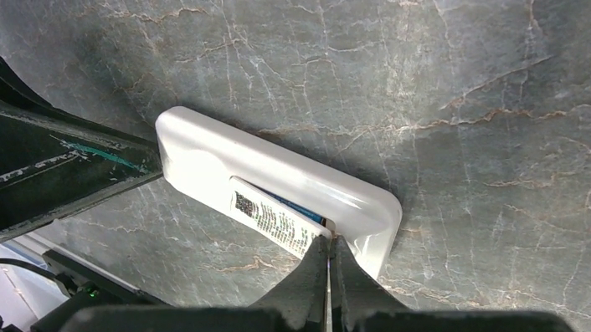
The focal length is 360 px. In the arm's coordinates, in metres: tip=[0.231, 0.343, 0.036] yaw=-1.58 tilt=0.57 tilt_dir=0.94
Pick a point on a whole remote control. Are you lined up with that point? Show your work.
Whole remote control: at (206, 155)
Spot straight below the gripper: (342, 226)
Offset right in the image ≈ -0.068 m
Offset up in the image ≈ 0.022 m
Image right, in the arm's axes = (cos(yaw), sin(yaw)) = (cos(-1.58), sin(-1.58)) = (-0.009, -1.000)
Image up, in the arm's axes = (-sin(yaw), cos(yaw)) = (1.000, -0.009)
Move = offset right × image right + offset up × image up = -0.068 × (-0.009, -1.000) + 0.022 × (1.000, -0.009) = (0.023, 0.068) m
Goal = tip + move = (0.231, 0.343) + (0.023, 0.068) = (0.254, 0.411) m
Length of the move = √(0.023² + 0.068²) = 0.072 m
Lined up (within 0.02 m)? 0.072 ≥ 0.02, so no
